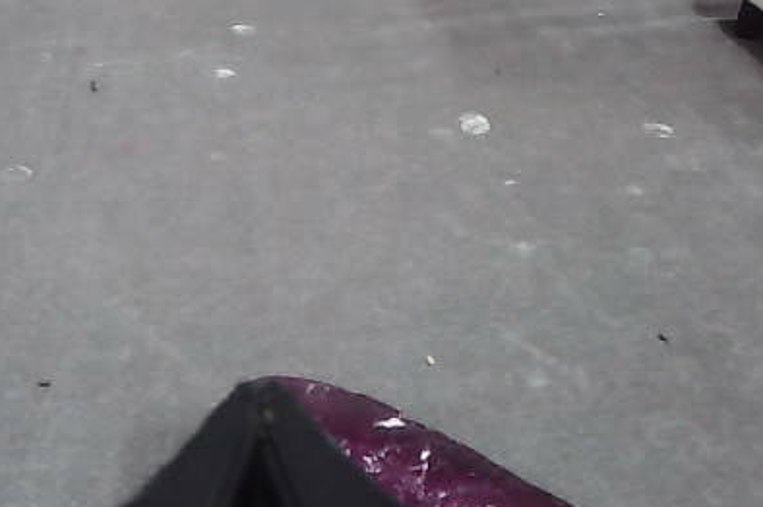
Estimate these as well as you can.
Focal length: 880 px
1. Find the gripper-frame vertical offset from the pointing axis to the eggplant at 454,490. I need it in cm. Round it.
down by 6 cm
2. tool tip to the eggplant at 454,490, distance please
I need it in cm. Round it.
10 cm
